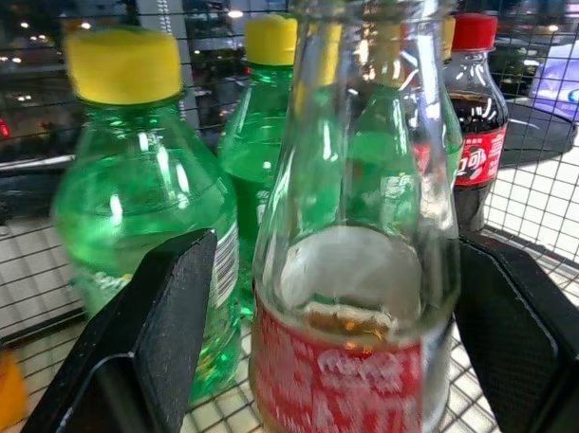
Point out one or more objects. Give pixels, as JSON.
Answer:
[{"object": "glass bottle", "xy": [355, 299]}]

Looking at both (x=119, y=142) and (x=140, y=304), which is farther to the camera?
(x=119, y=142)

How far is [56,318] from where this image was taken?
23.2cm

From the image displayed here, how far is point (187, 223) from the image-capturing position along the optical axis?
0.126 metres

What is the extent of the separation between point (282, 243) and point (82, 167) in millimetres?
79

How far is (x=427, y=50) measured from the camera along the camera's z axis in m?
0.073

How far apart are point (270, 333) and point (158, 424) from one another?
3.1 cm

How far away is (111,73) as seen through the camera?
104 millimetres

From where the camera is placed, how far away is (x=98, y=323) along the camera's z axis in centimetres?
6.3

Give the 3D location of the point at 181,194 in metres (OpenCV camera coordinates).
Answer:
(-0.036, -0.007, 0.125)

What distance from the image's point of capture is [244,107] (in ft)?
0.589

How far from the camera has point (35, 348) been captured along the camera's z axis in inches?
8.53

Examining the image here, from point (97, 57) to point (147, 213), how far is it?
0.048m

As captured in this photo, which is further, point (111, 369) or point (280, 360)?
point (280, 360)

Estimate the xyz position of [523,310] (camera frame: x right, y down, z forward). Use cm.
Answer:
(4.1, 1.6, 6.4)

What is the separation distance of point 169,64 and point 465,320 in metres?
0.105

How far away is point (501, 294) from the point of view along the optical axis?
0.070 m

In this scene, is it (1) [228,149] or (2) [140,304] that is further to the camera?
(1) [228,149]
